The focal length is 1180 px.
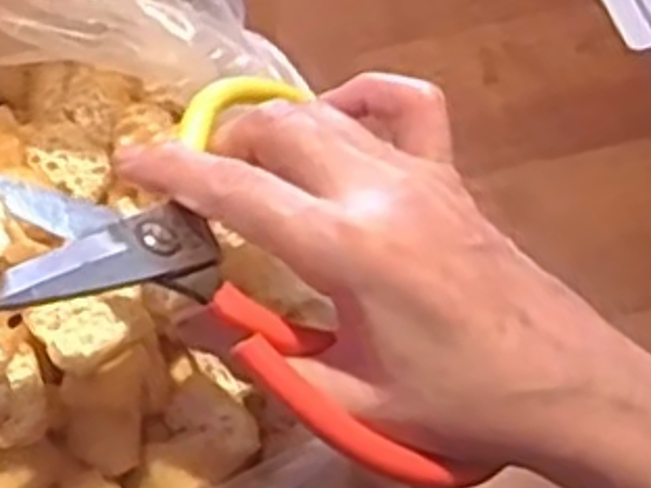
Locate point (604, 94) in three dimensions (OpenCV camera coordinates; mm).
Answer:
(120, -65, 547)

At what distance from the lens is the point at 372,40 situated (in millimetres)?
555

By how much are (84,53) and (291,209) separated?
11.9 centimetres

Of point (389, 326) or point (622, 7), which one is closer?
point (389, 326)

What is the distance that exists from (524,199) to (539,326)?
7.22 inches

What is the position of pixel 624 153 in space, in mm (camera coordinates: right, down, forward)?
(126, -39, 536)

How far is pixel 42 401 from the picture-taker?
0.380 metres

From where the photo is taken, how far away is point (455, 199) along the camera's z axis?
0.360 metres

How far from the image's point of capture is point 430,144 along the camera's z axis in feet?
1.237

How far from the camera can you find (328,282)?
329 mm

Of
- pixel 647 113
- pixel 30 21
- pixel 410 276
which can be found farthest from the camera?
pixel 647 113

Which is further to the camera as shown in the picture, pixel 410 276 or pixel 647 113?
pixel 647 113

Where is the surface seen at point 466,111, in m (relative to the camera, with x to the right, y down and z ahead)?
(0.060, -0.058, 0.538)

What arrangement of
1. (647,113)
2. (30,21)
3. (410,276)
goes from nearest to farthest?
1. (410,276)
2. (30,21)
3. (647,113)

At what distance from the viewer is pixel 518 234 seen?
51.3 centimetres

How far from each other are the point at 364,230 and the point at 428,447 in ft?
0.212

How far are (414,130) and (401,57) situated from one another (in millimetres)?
175

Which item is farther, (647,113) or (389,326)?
(647,113)

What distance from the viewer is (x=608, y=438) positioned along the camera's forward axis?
0.337 meters

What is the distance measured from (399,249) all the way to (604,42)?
274 millimetres

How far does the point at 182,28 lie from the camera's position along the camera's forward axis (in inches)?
16.30

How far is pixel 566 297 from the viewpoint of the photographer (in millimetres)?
353
